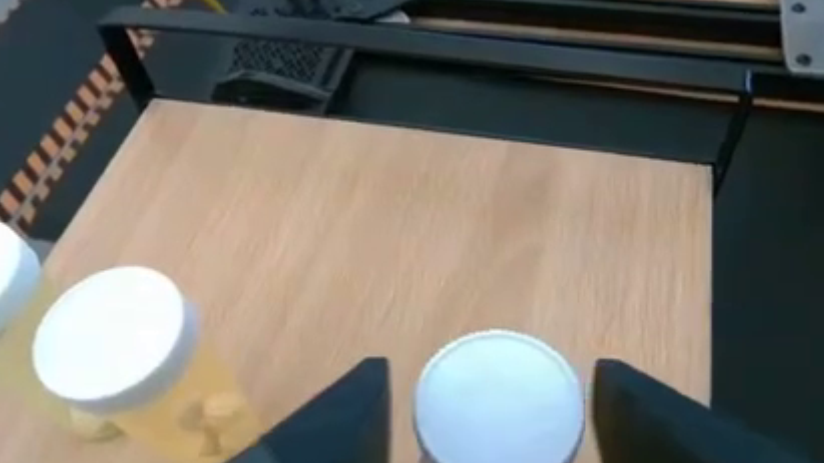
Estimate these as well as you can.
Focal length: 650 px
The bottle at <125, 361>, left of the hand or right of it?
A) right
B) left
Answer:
B)
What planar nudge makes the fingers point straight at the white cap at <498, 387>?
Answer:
Right 0.1 centimeters, up 0.5 centimeters.
